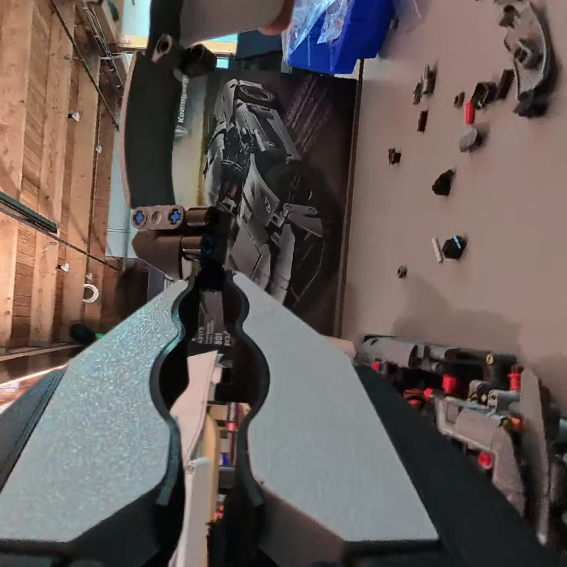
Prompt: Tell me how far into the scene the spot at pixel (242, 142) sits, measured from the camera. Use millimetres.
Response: 641 mm

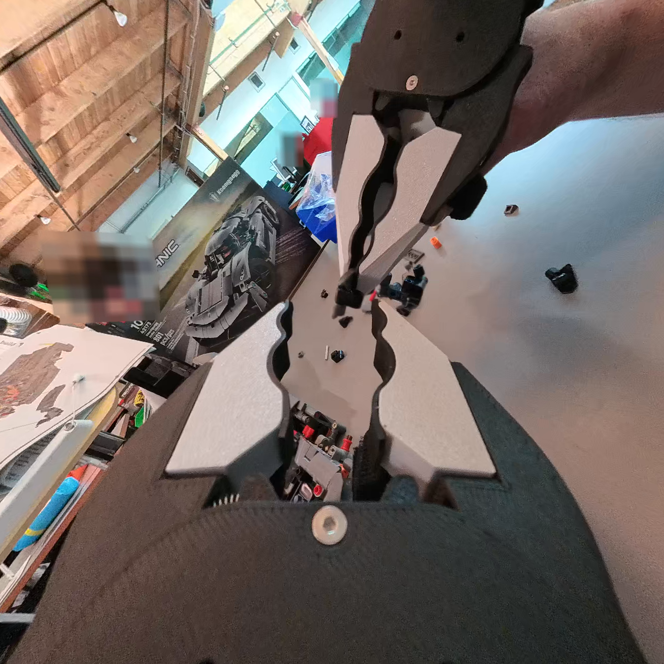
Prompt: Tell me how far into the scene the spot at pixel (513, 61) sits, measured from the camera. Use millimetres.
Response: 114 mm

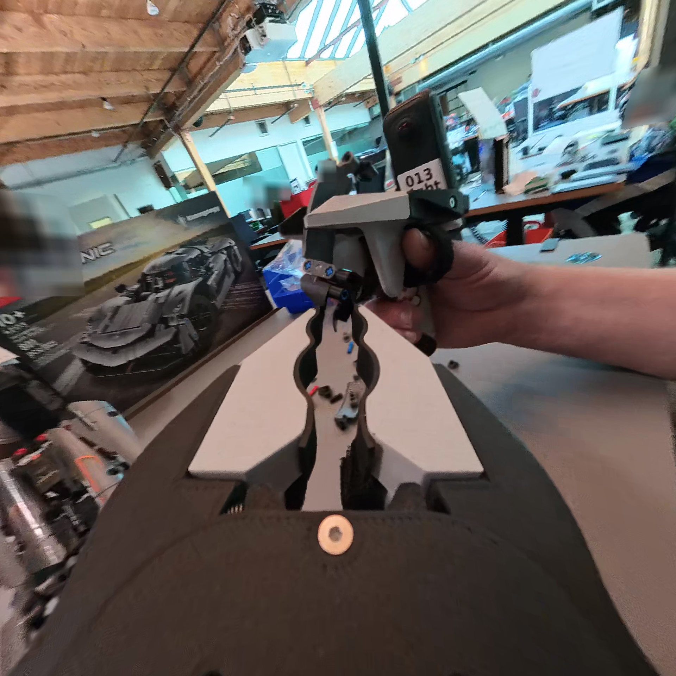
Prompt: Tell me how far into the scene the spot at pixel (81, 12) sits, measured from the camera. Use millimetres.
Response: 3169 mm

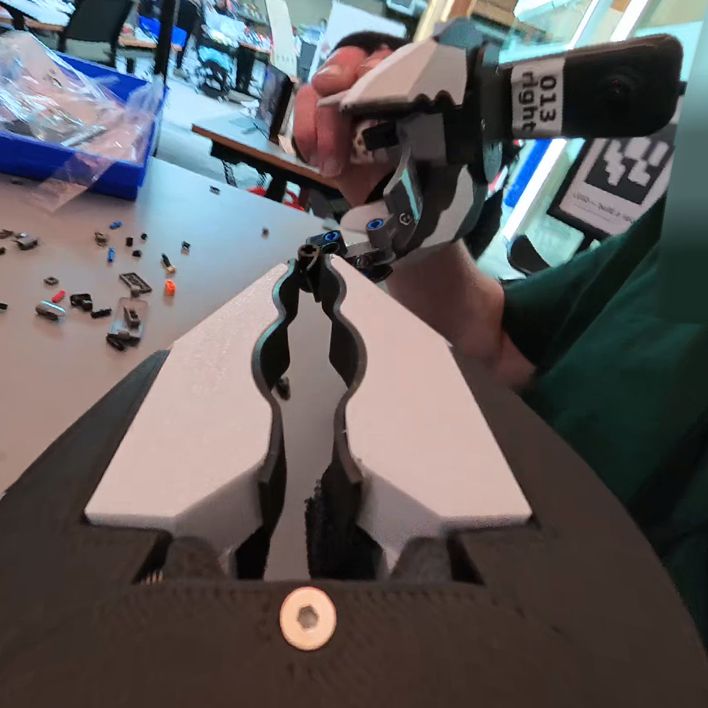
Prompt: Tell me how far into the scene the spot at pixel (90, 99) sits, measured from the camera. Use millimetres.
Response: 502 mm

